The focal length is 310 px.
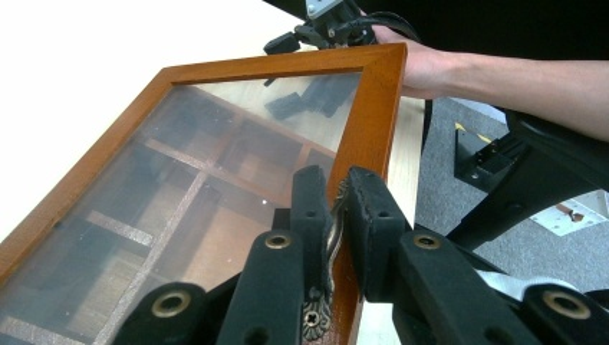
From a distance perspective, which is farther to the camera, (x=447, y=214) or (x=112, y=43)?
(x=447, y=214)

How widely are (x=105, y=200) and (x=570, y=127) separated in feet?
1.443

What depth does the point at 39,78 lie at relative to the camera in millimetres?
286

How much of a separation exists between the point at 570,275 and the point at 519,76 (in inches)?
63.53

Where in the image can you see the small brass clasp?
(331, 232)

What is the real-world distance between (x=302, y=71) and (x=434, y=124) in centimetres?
160.9

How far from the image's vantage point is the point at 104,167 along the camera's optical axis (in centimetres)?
22.5

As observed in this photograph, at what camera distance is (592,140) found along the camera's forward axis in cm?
33.5

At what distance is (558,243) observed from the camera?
1.510 meters

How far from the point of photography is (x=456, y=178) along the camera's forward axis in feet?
4.970

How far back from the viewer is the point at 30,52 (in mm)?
295

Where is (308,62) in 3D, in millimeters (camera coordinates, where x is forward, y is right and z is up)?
(231, 3, 82)

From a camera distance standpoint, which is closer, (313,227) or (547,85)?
(313,227)

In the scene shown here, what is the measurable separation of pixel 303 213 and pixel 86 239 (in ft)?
0.584

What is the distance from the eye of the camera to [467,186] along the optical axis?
4.976 feet

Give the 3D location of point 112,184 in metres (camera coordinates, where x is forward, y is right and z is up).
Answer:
(0.216, -0.134, -0.008)

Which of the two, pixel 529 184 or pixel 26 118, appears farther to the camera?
pixel 529 184

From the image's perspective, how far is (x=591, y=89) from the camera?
0.303 metres
